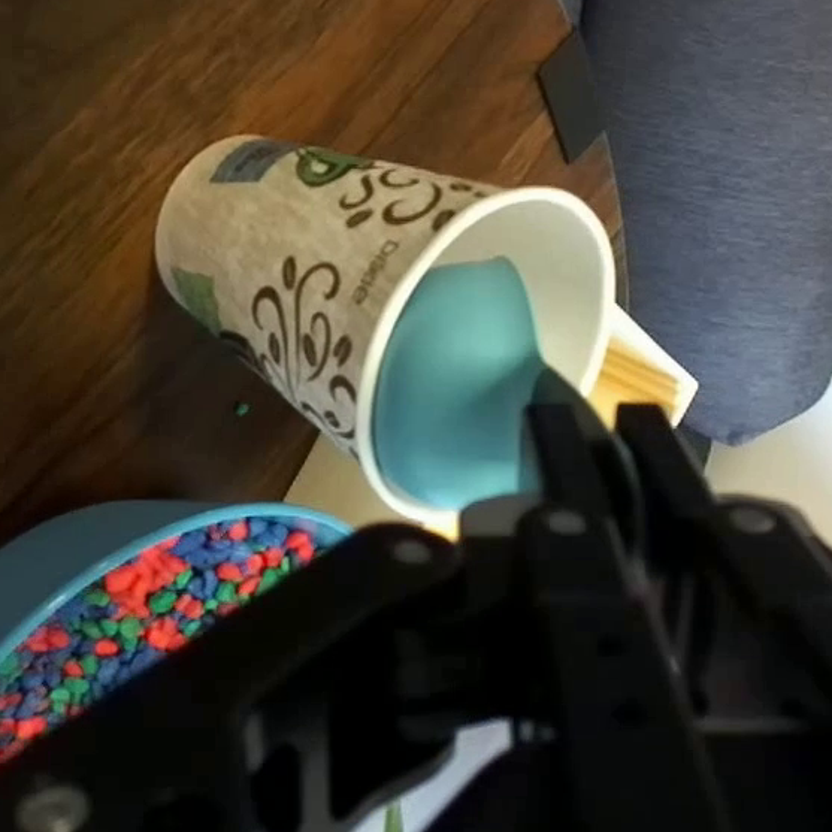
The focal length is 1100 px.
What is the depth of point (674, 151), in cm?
137.8
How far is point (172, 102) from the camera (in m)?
0.311
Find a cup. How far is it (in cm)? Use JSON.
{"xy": [305, 232], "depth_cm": 26.5}
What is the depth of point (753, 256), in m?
1.403
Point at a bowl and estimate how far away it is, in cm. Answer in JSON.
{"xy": [33, 586], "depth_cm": 27.5}
